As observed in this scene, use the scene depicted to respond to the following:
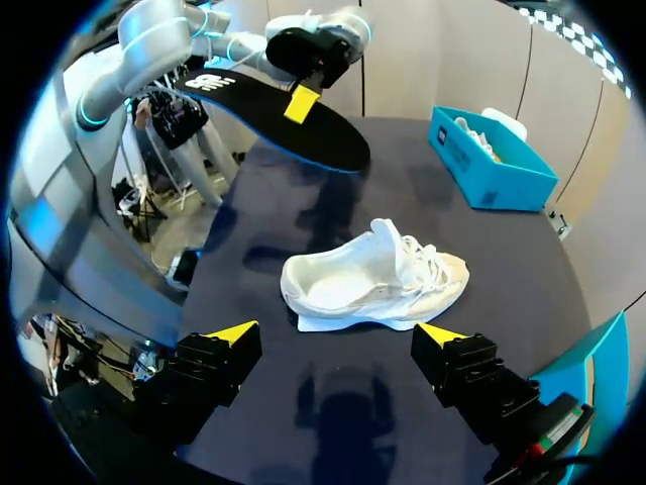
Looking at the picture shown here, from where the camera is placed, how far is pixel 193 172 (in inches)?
47.60

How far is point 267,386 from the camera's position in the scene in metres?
0.258

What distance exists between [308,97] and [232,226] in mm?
360

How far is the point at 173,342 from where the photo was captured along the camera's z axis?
56.3 cm

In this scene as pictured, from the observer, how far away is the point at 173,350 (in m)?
0.577

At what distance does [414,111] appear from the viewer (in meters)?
1.400

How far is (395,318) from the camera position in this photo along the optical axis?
0.275m

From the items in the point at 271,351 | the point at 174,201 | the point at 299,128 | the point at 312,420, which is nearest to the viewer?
the point at 299,128

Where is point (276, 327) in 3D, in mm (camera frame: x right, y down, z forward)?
(-98, 127, 314)

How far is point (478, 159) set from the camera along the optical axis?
379 millimetres

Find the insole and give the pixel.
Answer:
(283, 119)

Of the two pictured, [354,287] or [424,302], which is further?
[354,287]

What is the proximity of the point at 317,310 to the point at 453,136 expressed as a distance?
0.566 meters

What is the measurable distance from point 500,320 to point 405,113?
1690mm

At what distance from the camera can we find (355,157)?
0.224 meters

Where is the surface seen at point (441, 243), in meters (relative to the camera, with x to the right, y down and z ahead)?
(0.209, -0.011, 0.391)

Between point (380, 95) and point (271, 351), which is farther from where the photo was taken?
point (380, 95)

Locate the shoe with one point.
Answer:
[375, 283]

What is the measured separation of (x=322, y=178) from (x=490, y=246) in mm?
438
